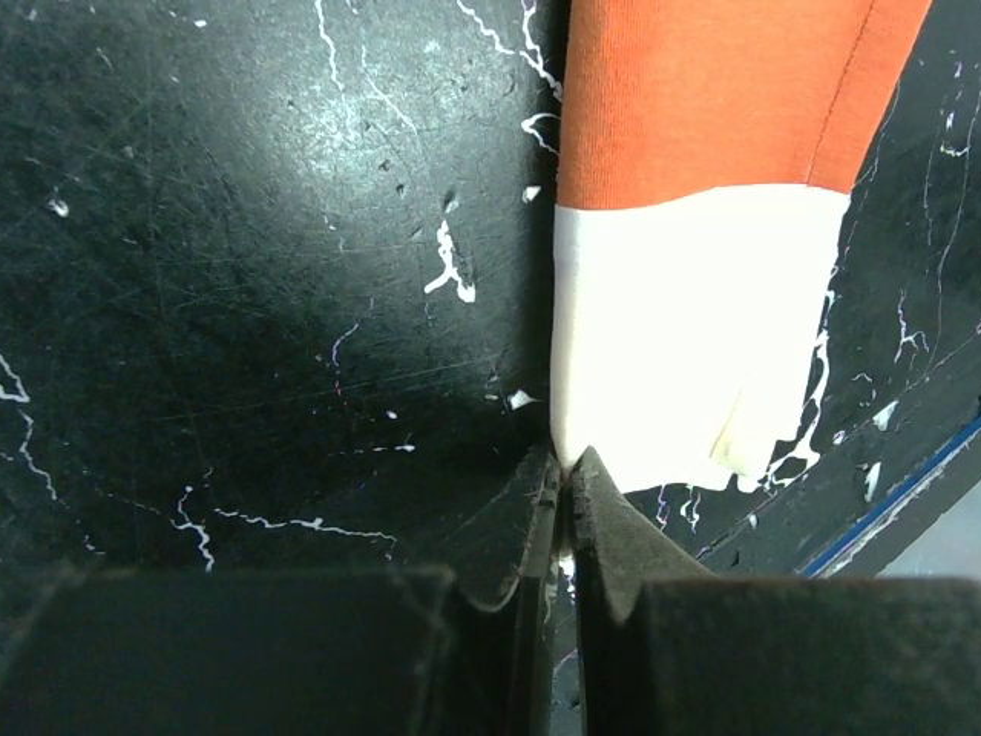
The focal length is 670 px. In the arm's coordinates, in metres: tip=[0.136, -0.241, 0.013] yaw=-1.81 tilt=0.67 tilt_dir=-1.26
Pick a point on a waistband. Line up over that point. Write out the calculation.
Waistband: pixel (695, 322)
Where the gripper would land: (555, 446)
Gap right in the image ~ 0.031 m
Gap up in the image ~ 0.026 m
Image right, in the arm's axes = (cos(yaw), sin(yaw)) = (cos(-1.81), sin(-1.81)) = (-0.237, -0.972)
Image up, in the arm's axes = (-sin(yaw), cos(yaw)) = (0.972, -0.237)
Move = gap right * image right + gap up * image up = 0.031 * (-0.237, -0.972) + 0.026 * (0.972, -0.237) = (0.018, -0.036) m
Goal = tip + move = (0.136, -0.241) + (0.018, -0.036) = (0.154, -0.277) m
Length of the move = sqrt(0.018**2 + (-0.036)**2) = 0.040 m
Lined up before moving (within 0.02 m)? 0.040 >= 0.02, so no
